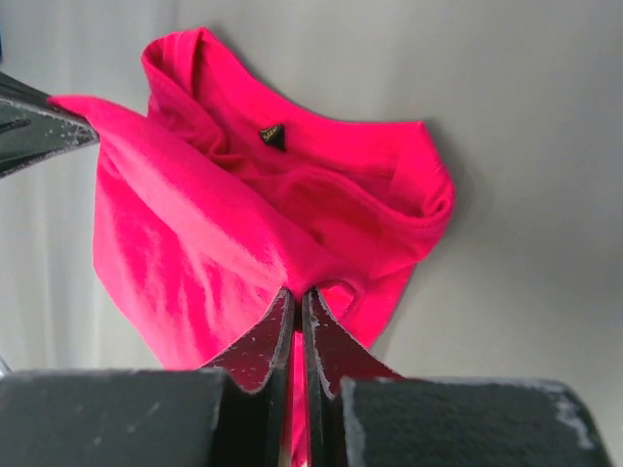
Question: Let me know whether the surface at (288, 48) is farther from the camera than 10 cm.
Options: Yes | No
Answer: Yes

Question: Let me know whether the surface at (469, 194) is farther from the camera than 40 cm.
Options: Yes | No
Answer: No

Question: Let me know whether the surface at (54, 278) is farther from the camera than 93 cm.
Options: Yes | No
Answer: No

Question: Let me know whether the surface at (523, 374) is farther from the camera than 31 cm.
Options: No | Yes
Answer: No

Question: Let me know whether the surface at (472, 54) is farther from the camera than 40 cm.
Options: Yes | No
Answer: No

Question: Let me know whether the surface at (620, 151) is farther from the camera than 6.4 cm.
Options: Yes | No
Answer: Yes

